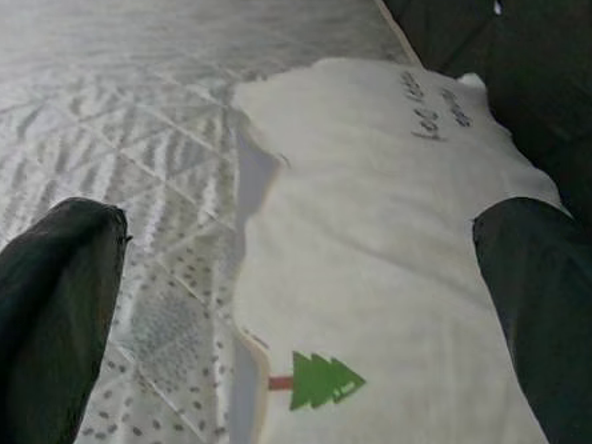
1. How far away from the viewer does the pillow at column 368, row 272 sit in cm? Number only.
38.0
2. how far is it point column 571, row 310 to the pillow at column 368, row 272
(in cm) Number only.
30.2
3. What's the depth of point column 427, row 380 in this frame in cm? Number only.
32.8
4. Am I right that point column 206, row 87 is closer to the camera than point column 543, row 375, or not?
no
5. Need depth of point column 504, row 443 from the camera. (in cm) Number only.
31.0
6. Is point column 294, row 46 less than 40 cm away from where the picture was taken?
no
